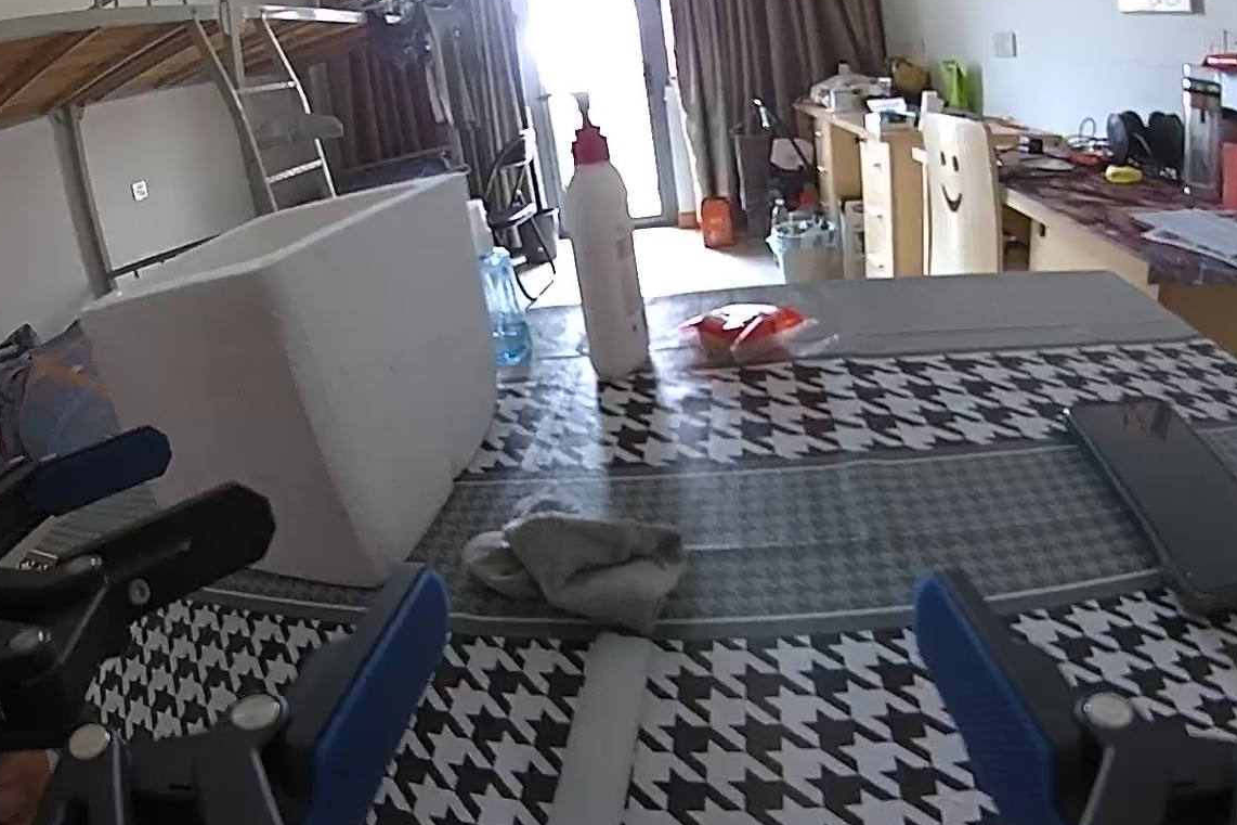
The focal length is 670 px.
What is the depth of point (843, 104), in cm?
253.6
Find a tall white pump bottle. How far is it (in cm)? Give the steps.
Pixel: (604, 261)
Endpoints: (583, 111), (622, 380)
Size in pixels = sqrt((622 - 583)^2 + (380 - 111)^2) = 272 px
Real size ≈ 18.4 cm
Distance from the camera = focal length * real size / size in pixels = 670 * 18.4 / 272 = 45.3 cm
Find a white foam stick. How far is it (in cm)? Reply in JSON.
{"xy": [596, 760], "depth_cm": 19.2}
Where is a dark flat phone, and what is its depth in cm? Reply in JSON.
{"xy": [1182, 507], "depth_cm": 23.9}
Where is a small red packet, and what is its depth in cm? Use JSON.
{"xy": [742, 325], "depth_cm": 45.8}
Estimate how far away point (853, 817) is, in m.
0.167
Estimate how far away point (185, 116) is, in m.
2.299
